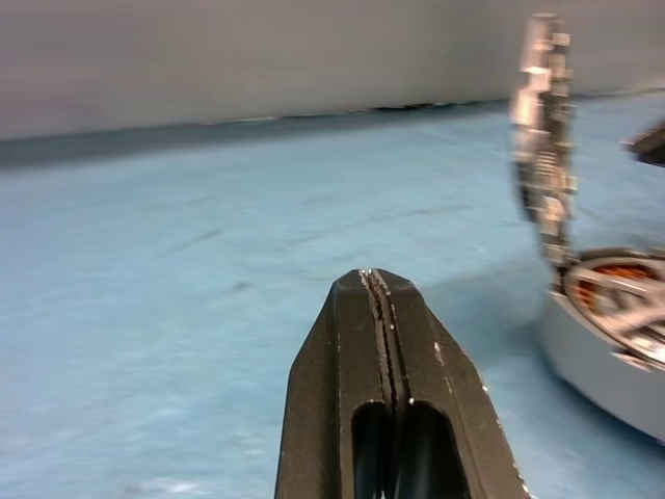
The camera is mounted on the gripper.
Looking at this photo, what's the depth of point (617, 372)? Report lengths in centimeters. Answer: approx. 12.4cm
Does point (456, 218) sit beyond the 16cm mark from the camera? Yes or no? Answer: yes
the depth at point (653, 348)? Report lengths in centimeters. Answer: approx. 12.4cm
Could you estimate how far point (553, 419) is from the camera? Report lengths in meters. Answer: approx. 0.140m
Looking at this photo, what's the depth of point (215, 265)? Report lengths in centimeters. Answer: approx. 22.9cm
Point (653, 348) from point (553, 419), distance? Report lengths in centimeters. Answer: approx. 3.9cm
